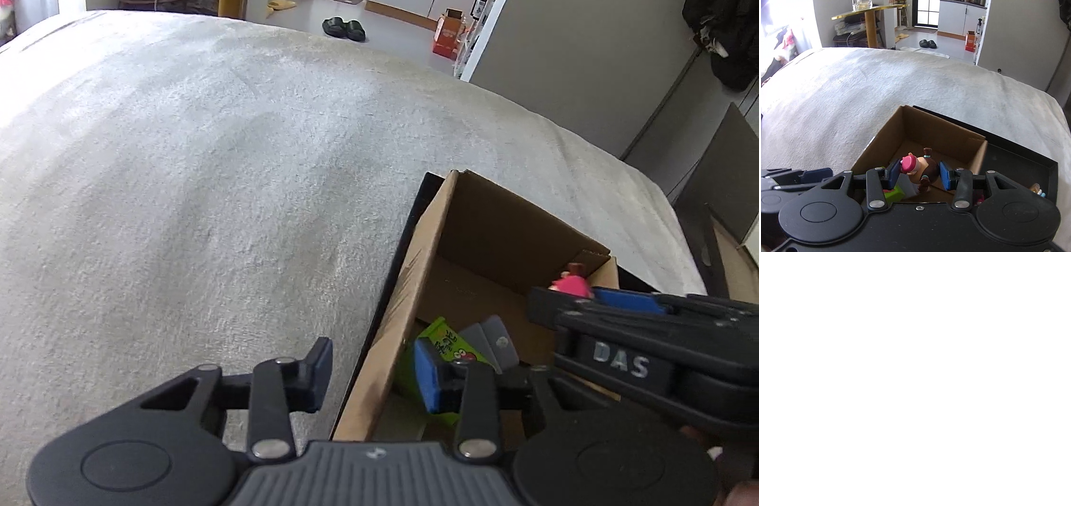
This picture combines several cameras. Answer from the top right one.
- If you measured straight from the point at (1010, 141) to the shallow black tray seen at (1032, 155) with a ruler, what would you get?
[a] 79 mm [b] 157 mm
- a
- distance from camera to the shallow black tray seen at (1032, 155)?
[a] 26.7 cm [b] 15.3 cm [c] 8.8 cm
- a
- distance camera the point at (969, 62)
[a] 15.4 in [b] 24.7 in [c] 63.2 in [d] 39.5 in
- c
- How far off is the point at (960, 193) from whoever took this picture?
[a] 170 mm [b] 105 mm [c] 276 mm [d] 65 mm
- d
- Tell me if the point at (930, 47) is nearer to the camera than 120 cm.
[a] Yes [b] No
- b
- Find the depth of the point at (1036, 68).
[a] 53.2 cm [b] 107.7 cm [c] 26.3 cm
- b
